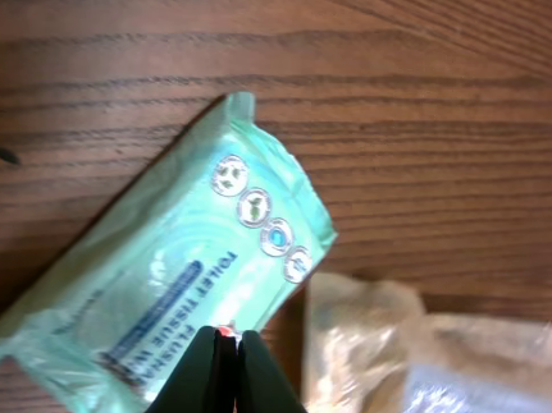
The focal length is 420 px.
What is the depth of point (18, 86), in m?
0.130
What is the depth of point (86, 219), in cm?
14.6
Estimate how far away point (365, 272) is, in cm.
20.5
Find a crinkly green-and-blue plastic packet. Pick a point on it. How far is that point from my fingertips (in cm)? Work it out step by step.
Where the fingertips would meet: pixel (226, 349), depth ≈ 9.5 cm
Crinkly green-and-blue plastic packet: pixel (208, 242), depth ≈ 14.0 cm
Forward = object depth - fingertip depth = 14.0 - 9.5 = 4.5 cm
Right of the fingertips ≈ -0.7 cm
Down from the fingertips ≈ -2.0 cm
Straight-line distance = sqrt(forward^2 + right^2 + down^2) = sqrt(4.5^2 + (-0.7)^2 + (-2.0)^2) = 5.0 cm
